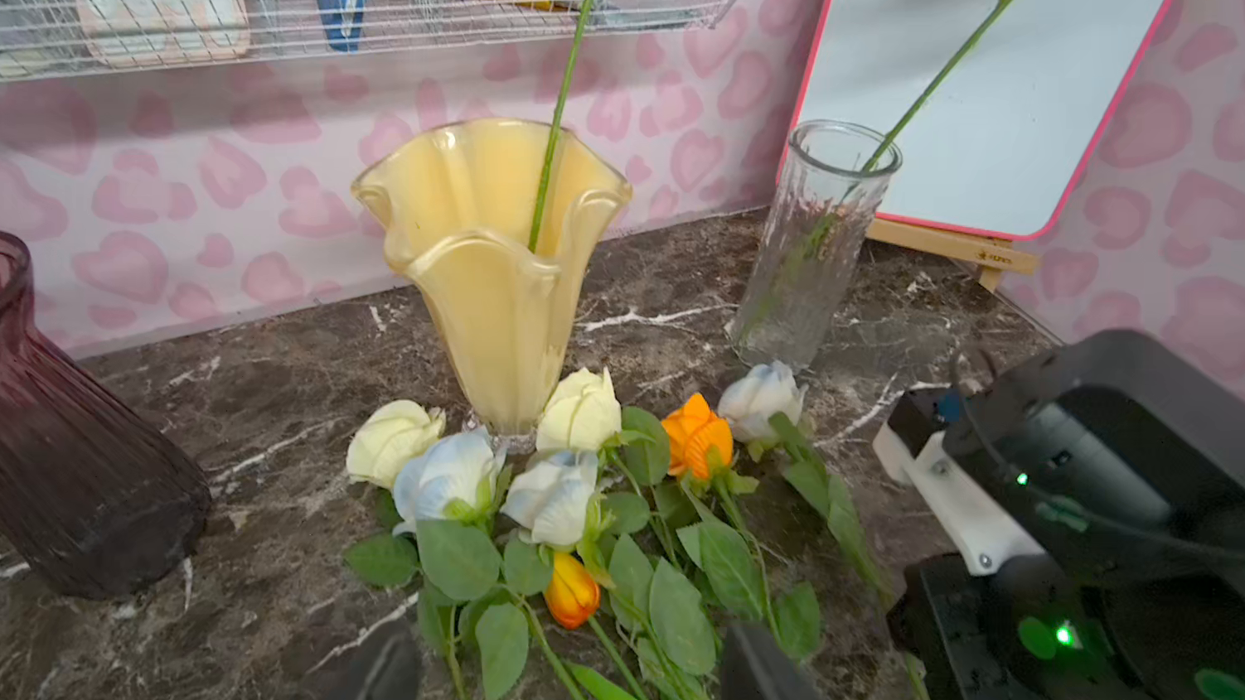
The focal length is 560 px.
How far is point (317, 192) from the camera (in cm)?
53.4
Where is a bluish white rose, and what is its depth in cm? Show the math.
Pixel: (447, 482)
Opposite edges: (392, 491), (500, 468)
Size in pixels = sqrt((500 - 392)**2 + (491 - 468)**2) = 110 px
Real size ~ 7.4 cm
Depth = focal length * real size / size in pixels = 560 * 7.4 / 110 = 37.7 cm
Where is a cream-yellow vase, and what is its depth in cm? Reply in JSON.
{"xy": [452, 192], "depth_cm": 34.4}
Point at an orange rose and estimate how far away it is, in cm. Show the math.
Pixel: (695, 430)
Opposite edges: (670, 465), (723, 420)
Size in pixels = sqrt((723 - 670)**2 + (465 - 420)**2) = 70 px
Real size ~ 5.1 cm
Depth = focal length * real size / size in pixels = 560 * 5.1 / 70 = 40.8 cm
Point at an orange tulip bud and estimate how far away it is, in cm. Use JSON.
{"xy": [574, 589], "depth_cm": 35.3}
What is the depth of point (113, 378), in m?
0.504
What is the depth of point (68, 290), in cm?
51.7
